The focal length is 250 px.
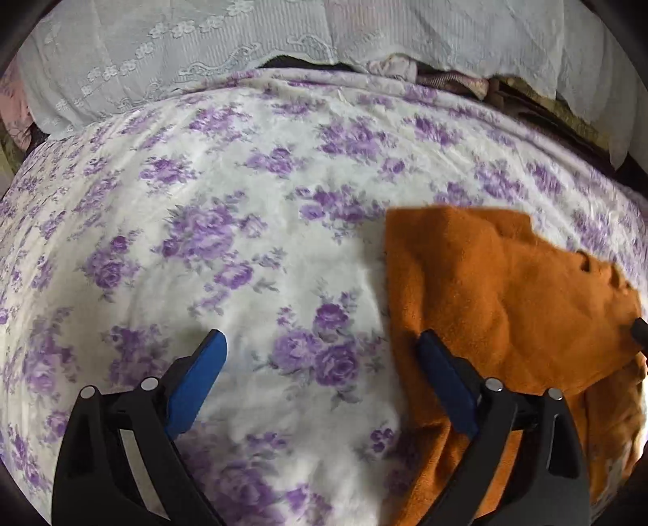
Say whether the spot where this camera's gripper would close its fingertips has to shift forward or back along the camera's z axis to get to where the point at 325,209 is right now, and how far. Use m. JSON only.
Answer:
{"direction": "forward", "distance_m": 0.041}

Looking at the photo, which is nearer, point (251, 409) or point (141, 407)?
point (141, 407)

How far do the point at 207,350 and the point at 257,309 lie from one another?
39 mm

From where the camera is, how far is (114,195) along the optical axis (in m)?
0.162

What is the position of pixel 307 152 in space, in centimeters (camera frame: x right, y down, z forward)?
(-1.2, -10.4, 21.1)

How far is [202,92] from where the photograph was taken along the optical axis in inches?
11.06

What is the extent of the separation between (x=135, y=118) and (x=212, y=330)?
0.395 m

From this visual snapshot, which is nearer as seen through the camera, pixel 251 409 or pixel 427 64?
pixel 251 409

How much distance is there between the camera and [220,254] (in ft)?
0.474

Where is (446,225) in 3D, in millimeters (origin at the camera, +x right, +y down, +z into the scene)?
(71, -23, 126)

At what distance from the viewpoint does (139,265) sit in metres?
0.135

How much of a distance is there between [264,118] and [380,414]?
0.282 metres

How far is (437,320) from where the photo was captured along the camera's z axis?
110mm

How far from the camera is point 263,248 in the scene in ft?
0.490

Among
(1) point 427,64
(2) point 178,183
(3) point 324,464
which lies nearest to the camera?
(3) point 324,464

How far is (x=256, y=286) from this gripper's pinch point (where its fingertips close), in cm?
4.2

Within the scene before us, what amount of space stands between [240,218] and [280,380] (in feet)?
0.358

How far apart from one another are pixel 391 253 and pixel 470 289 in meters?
0.048

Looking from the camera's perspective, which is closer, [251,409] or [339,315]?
[251,409]

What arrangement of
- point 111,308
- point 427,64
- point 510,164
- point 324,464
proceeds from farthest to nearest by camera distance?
point 427,64 → point 510,164 → point 111,308 → point 324,464

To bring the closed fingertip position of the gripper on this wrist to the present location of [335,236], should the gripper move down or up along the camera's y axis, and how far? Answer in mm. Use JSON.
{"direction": "up", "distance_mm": 54}

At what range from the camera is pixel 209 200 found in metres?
0.171

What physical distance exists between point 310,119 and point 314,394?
9.94 inches

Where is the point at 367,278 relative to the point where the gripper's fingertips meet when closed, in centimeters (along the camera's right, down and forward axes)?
(2.6, -2.7, 0.9)

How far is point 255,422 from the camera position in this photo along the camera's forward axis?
0.091 meters

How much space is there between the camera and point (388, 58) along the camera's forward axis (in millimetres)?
316

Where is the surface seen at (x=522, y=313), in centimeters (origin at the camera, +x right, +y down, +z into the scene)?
(11.4, 2.7, 10.5)
